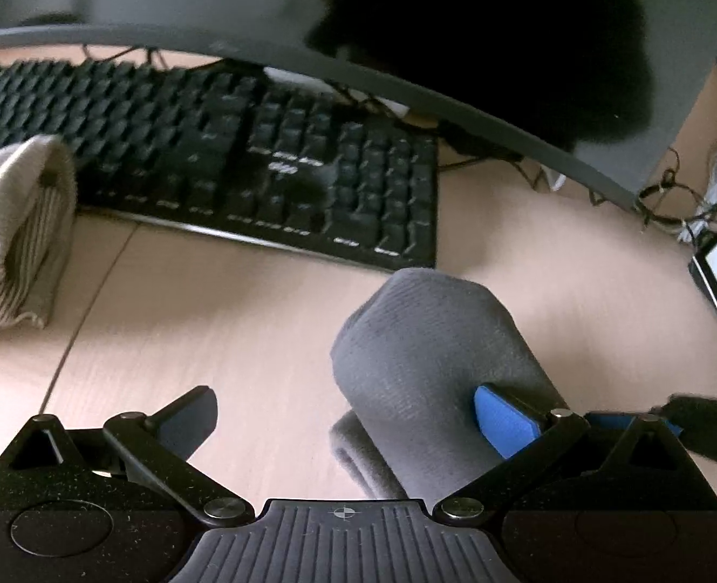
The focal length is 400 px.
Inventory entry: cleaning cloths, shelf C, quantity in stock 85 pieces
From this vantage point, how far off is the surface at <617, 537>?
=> 0.046 m.
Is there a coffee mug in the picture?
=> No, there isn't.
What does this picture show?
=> A robot gripper with blue-padded fingers is over a pale desk holding folded grey fabric, a black keyboard and a monitor.
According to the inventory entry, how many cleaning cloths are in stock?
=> 85 pieces
